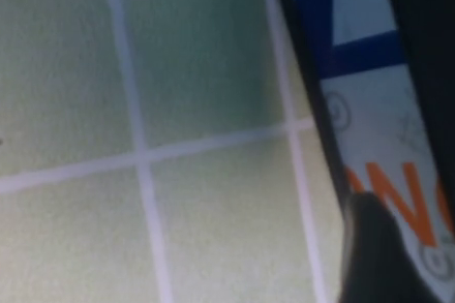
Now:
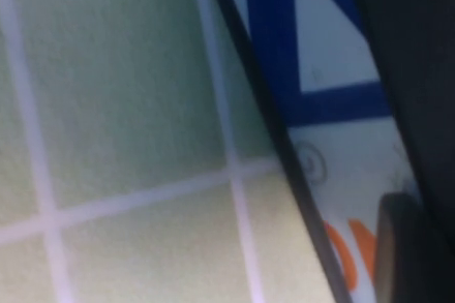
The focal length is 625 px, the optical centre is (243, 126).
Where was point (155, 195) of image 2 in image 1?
[225, 142]
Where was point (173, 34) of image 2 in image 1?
[242, 11]
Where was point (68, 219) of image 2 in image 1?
[156, 156]
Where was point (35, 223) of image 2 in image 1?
[131, 157]
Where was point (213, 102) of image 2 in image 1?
[275, 68]
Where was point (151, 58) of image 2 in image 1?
[224, 30]
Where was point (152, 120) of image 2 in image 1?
[223, 81]
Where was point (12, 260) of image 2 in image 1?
[114, 183]
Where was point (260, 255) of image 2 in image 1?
[312, 199]
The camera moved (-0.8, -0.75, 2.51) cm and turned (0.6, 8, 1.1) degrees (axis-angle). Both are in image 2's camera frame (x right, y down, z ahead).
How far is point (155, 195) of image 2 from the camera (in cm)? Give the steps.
In image 1: (225, 142)
Lens distortion: small
Without the rotation = (225, 142) rotated by (-0.6, -8, -1.1) degrees = (137, 150)
Parallax in y = 150 - 195 = -45 px
Pixels from centre = 150 - 126 = 24 px
Depth = (focal length * move down - pixels from centre * move ahead) / parallax = (625 * (-0.75) - 24 * 2.51) / (-45) = (-468.75 - 60.24) / (-45) = -528.99 / (-45) = 11.8 cm
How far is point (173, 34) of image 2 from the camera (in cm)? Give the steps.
In image 1: (242, 11)
Lens distortion: small
Without the rotation = (242, 11) rotated by (-0.6, -8, -1.1) degrees = (152, 18)
Parallax in x = 152 - 173 = -21 px
Pixels from centre = 152 - 243 = -91 px
Depth = (focal length * move right - pixels from centre * move ahead) / parallax = (625 * (-0.8) - (-91) * 2.51) / (-21) = (-500 - (-228.41)) / (-21) = -271.59 / (-21) = 12.9 cm
